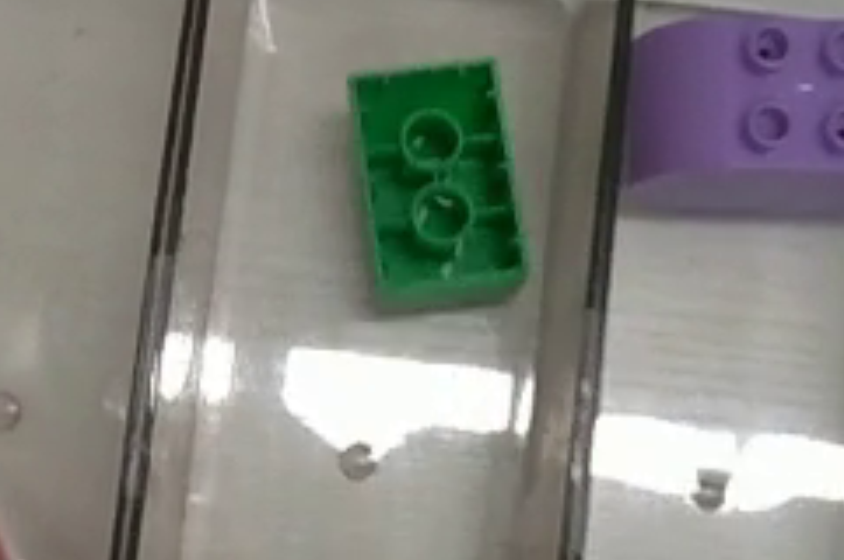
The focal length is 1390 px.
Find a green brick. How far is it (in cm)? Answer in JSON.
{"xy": [450, 243], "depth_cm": 28.2}
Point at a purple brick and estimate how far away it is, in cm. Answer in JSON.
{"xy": [768, 113], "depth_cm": 27.6}
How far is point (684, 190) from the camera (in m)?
0.293
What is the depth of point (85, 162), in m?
0.311
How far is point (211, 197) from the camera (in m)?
0.306
